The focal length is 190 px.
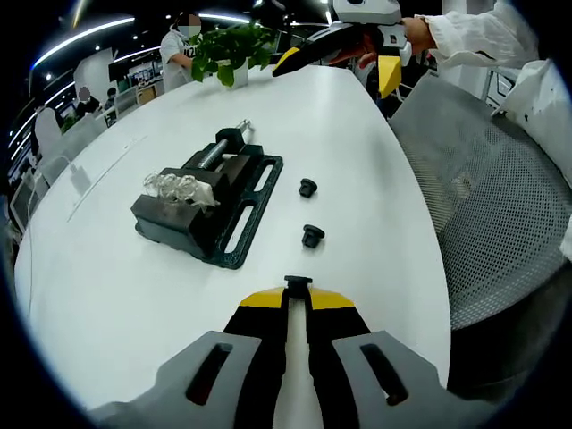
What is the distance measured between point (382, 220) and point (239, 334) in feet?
0.549

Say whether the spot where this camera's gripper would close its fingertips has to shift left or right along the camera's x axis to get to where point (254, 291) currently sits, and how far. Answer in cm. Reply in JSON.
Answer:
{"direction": "left", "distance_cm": 3.2}

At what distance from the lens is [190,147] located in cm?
28.1

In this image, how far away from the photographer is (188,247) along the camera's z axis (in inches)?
5.33

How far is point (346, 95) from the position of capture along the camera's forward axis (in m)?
0.550

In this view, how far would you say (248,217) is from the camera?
17.3 cm

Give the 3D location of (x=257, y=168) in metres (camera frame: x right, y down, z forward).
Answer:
(-0.041, -0.049, 0.219)

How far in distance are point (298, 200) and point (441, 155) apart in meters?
0.234

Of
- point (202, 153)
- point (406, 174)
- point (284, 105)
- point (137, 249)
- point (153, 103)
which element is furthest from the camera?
point (153, 103)

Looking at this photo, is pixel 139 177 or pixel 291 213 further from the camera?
pixel 139 177

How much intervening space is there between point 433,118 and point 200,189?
0.367 m

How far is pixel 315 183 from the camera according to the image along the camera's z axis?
0.196m

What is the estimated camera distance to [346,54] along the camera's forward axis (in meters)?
0.201

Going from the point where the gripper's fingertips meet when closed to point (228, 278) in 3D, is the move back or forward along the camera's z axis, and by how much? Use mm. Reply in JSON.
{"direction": "forward", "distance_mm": 21}

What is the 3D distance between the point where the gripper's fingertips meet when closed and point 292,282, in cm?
1.3

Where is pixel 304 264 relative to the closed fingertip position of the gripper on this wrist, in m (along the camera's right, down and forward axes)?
(0.006, -0.015, 0.032)

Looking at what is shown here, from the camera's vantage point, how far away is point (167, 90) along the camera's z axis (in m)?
1.100

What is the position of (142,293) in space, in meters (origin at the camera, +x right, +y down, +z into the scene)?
(-0.134, 0.075, 0.116)

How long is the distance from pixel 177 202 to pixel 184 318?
92mm

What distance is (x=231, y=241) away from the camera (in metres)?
0.159

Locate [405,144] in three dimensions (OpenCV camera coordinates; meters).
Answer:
(0.215, -0.124, 0.298)

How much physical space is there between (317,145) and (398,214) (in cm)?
15.9

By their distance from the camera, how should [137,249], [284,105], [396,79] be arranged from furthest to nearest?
[284,105] → [137,249] → [396,79]

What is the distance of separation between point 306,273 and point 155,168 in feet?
0.916

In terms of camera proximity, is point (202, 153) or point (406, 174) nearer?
point (202, 153)

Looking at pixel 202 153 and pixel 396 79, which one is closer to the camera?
pixel 396 79

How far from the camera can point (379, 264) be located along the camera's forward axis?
0.146 metres
